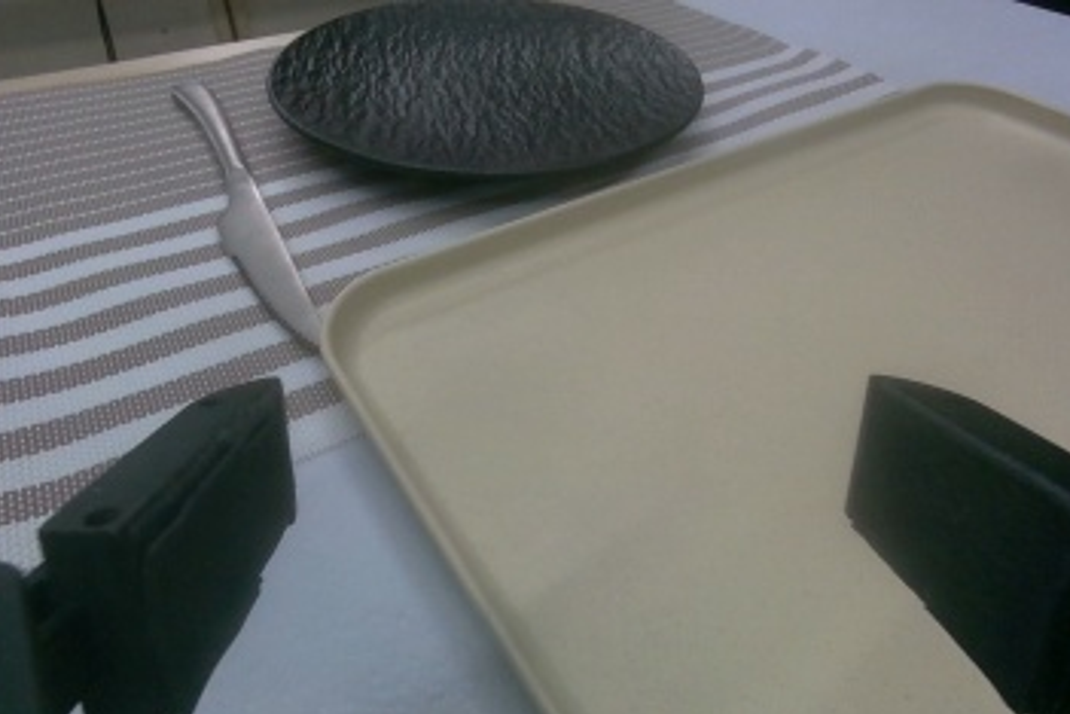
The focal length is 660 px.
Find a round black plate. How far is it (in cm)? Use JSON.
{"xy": [449, 86], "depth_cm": 33.7}
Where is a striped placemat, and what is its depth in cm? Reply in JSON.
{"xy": [117, 324], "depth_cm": 21.9}
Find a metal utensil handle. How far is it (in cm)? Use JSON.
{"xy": [193, 99], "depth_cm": 33.1}
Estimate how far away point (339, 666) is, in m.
0.147
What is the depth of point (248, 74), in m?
0.361
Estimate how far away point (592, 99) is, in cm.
32.9
